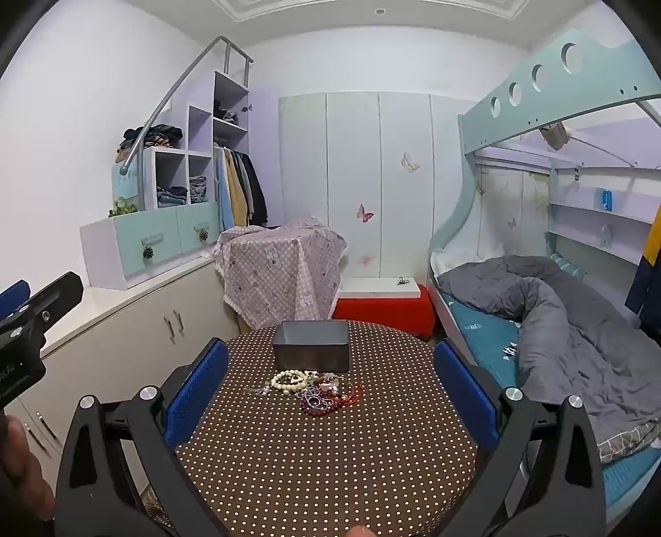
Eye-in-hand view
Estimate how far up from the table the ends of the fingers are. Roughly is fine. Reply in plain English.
To bring its tips level with the table, the hand must descend 25 centimeters.
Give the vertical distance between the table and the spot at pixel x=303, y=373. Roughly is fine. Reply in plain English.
Measured up from the table, the spot at pixel x=303, y=373 is at 0 centimeters.
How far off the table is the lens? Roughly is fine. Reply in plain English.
The lens's height over the table is 32 centimeters.
